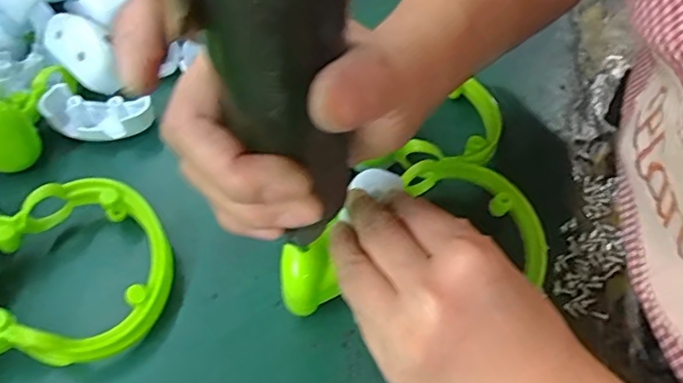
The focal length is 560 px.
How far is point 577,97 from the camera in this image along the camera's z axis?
1.282ft

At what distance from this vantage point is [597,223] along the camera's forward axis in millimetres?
327

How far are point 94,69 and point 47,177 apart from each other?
0.075m

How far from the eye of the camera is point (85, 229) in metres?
0.329

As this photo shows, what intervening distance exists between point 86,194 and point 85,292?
0.054 m

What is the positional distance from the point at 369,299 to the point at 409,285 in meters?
0.022

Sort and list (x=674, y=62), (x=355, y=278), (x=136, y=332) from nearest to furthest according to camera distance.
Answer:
(x=674, y=62) < (x=355, y=278) < (x=136, y=332)

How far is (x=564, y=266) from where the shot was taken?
0.312m

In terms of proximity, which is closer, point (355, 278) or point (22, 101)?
point (355, 278)

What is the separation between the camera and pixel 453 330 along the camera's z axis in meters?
0.203

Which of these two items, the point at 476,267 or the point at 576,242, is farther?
the point at 576,242

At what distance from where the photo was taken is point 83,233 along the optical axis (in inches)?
12.90

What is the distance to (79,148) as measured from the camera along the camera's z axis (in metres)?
0.358

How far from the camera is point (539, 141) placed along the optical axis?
0.370 meters

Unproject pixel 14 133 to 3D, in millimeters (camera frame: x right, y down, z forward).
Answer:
(-190, -34, 326)

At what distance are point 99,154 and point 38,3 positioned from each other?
10.8 centimetres

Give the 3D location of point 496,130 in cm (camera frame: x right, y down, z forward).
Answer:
(9.5, -3.7, 34.2)

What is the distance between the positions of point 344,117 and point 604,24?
36.1 cm

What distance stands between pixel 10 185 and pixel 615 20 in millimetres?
441

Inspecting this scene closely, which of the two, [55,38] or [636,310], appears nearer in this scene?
[636,310]

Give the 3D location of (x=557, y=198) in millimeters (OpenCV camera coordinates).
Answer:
(131, 4, 341)

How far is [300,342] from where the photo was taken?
294 mm

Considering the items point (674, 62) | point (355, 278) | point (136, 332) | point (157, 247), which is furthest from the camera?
point (157, 247)
